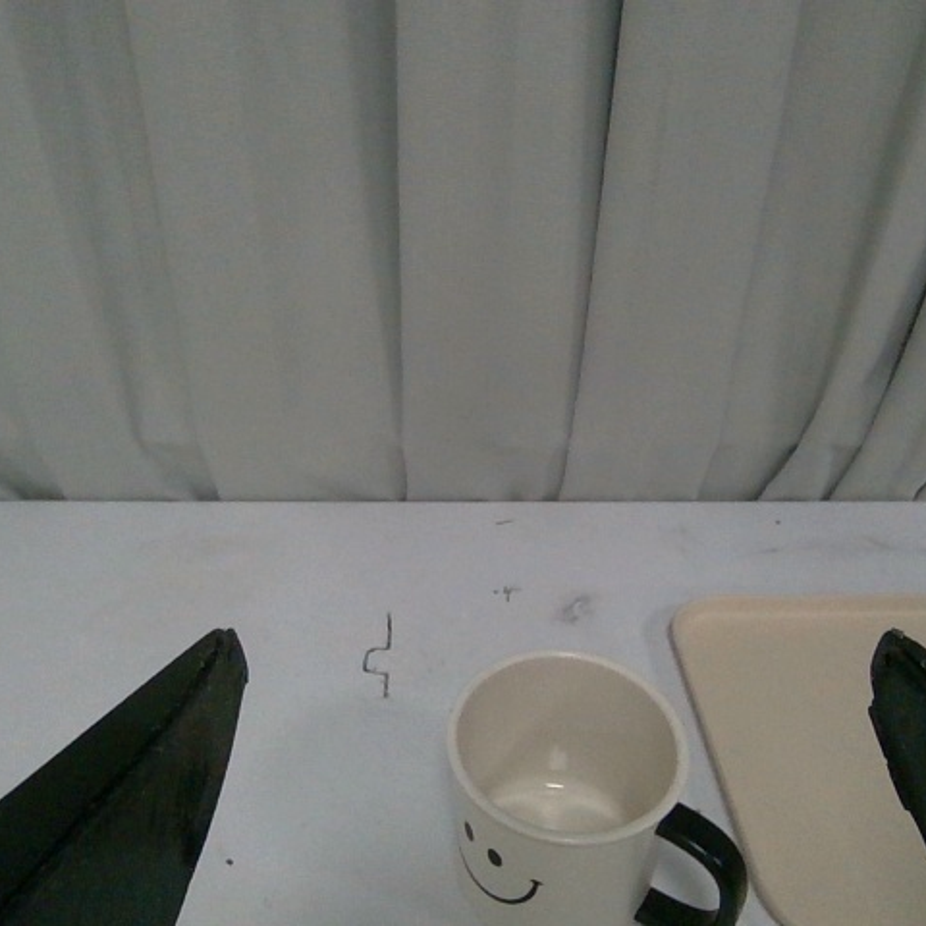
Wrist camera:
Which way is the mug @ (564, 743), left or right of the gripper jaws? Right.
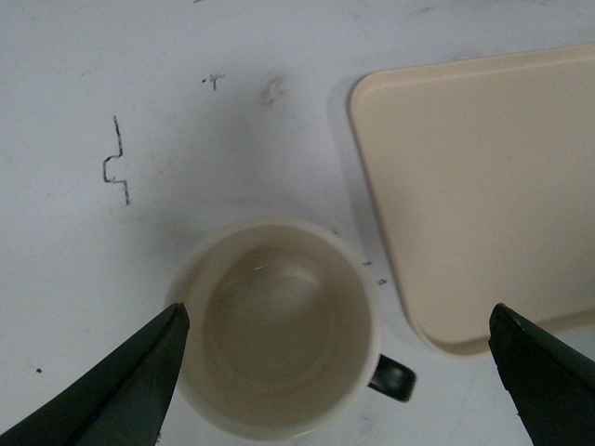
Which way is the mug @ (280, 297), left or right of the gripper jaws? Left.
